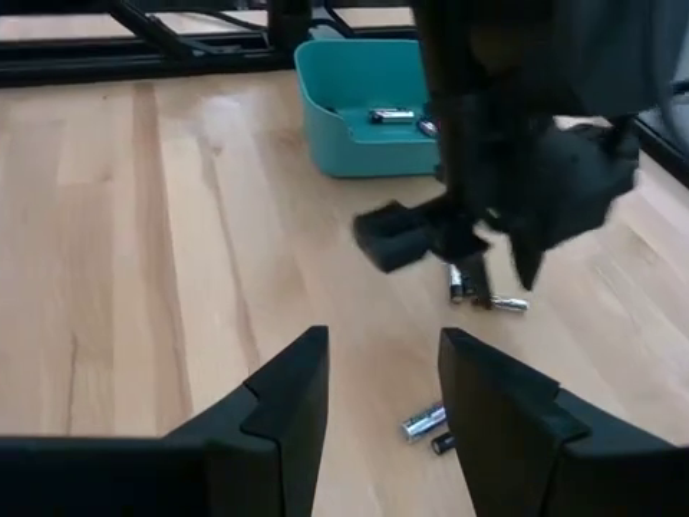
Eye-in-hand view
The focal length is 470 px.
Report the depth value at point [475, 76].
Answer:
That's 23.5 centimeters.
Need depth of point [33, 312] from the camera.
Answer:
32.5 centimeters or so.
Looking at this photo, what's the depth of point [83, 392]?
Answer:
The camera is 29.0 centimeters from point [83, 392].
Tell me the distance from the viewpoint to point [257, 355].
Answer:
I'd estimate 32.1 centimeters.
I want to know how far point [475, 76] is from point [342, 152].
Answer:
Approximately 20.2 centimeters.
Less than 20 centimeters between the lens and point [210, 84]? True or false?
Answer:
false
